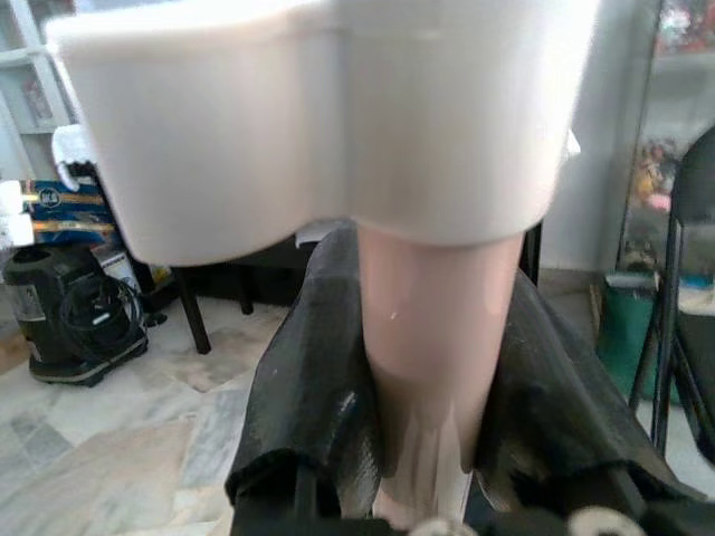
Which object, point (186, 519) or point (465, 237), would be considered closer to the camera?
point (465, 237)

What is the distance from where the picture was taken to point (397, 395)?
0.06m

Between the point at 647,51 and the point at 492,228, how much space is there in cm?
123.4

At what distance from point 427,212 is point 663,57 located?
126.1 cm

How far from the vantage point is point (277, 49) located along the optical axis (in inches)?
2.13

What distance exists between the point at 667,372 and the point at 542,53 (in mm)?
807

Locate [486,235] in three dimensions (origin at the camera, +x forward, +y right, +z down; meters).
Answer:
(0.062, 0.017, -0.004)

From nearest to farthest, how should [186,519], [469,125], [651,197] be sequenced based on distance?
[469,125], [186,519], [651,197]

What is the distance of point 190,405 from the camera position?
1194mm

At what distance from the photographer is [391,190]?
6.2 cm

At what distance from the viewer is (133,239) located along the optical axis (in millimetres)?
65

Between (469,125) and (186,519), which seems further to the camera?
(186,519)

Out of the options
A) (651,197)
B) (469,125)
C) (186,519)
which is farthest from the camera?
(651,197)

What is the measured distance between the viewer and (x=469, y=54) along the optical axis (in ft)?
0.17

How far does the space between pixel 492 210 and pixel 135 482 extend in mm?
1176

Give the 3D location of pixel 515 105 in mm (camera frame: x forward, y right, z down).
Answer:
(54, 18, -19)

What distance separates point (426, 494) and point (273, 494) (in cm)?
2.4

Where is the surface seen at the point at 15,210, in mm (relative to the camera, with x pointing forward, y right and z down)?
(1241, -967, -148)

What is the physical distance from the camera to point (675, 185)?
2.400 ft

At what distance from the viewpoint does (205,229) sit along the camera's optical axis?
0.199 ft

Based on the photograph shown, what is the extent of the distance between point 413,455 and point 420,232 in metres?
0.03

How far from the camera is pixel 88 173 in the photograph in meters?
1.34

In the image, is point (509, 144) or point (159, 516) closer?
point (509, 144)
